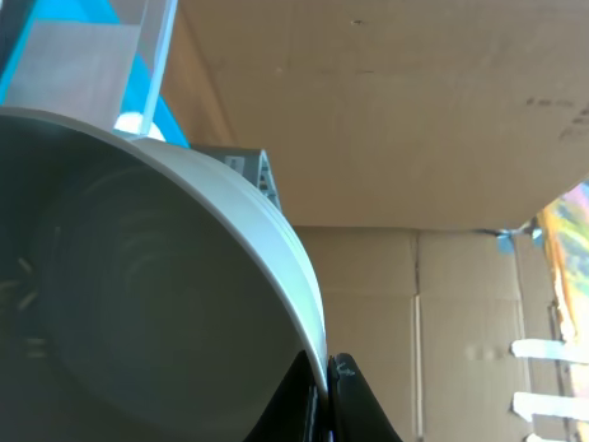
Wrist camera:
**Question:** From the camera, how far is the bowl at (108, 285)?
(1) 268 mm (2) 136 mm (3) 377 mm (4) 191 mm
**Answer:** 2

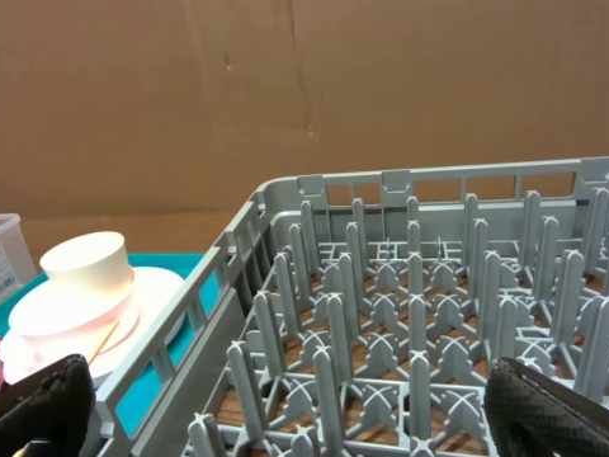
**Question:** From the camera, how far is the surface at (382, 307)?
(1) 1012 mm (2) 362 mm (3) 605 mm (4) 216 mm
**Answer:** 2

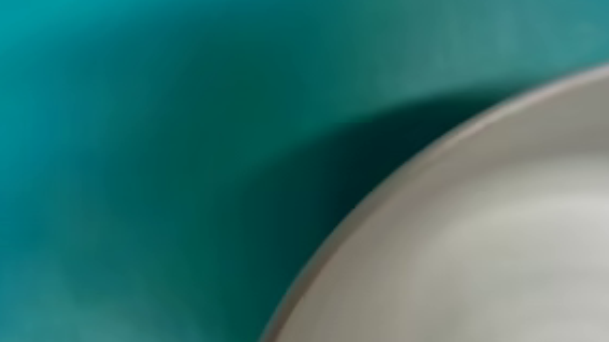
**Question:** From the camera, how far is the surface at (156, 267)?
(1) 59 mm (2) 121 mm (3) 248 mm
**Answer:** 2

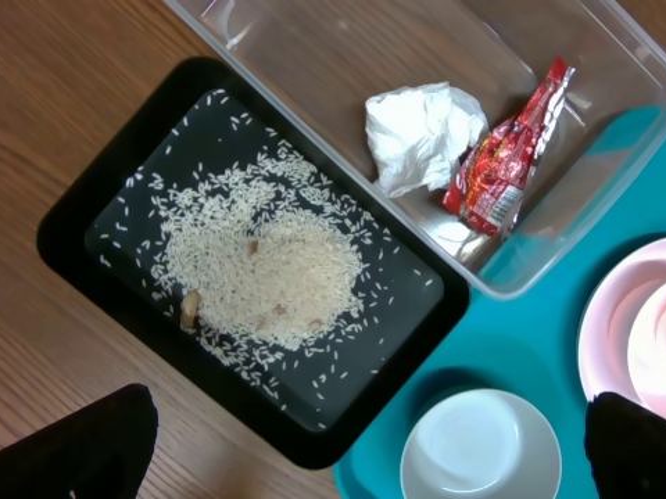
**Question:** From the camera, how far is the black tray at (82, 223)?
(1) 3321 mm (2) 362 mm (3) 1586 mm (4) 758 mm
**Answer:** 2

